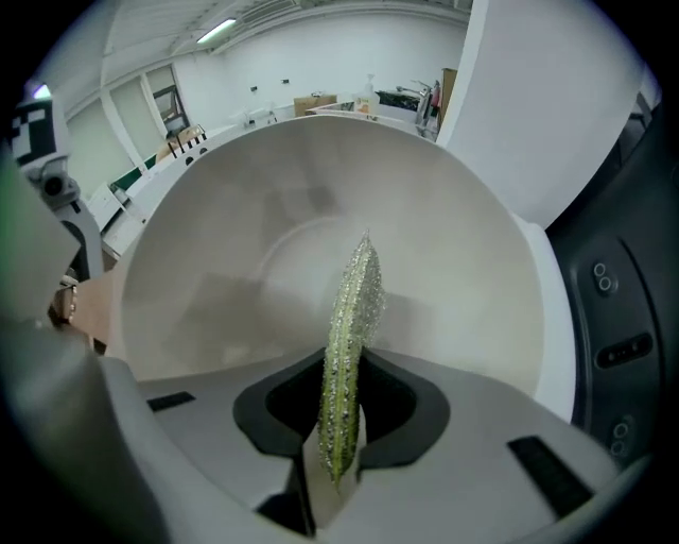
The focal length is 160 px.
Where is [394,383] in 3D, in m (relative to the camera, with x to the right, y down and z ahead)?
(0.023, 0.051, 0.062)

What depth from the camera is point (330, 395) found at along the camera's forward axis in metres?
0.067

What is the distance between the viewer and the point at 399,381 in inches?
2.34

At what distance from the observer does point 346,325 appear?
0.085 metres

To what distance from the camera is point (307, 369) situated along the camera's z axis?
74 millimetres

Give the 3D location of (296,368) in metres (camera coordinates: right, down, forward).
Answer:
(-0.024, 0.050, 0.073)

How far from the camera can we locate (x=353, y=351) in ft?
0.259

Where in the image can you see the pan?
(233, 265)

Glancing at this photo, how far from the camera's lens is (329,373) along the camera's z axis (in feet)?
0.238

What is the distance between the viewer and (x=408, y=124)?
0.371 metres

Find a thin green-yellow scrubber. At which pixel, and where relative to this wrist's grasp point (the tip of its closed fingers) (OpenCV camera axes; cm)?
(355, 299), offset (1.4, -3.6, -1.4)

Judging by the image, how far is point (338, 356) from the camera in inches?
3.03
